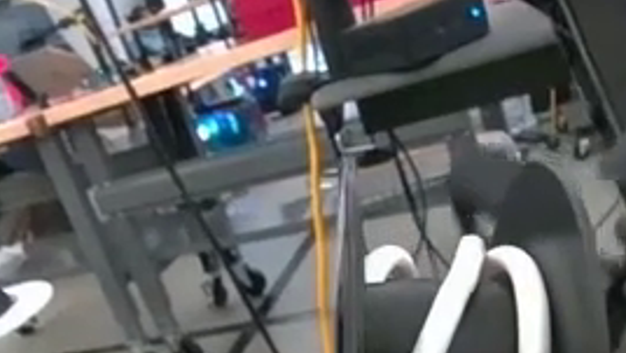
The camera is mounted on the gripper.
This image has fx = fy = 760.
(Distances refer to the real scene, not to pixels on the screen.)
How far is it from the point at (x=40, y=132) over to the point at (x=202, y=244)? 2.3ft
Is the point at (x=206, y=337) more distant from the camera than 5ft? Yes
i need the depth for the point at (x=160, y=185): 7.8ft
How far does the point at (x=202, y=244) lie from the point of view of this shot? 8.9ft
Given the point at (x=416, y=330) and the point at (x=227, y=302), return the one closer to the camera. The point at (x=416, y=330)
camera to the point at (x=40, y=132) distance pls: 7.7ft
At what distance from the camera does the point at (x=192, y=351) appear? 8.5ft
